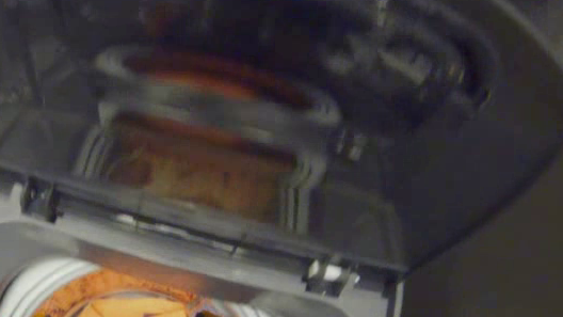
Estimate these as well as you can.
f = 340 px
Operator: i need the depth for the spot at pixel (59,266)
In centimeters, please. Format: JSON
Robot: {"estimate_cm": 23.6}
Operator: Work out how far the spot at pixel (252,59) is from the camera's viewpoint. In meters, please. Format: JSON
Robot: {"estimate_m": 0.129}
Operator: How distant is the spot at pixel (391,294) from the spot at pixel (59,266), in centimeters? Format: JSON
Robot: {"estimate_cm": 29.0}
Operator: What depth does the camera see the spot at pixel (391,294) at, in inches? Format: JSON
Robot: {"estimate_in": 10.1}
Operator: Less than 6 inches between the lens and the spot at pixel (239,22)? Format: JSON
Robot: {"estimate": true}
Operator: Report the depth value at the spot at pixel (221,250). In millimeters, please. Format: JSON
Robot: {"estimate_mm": 229}
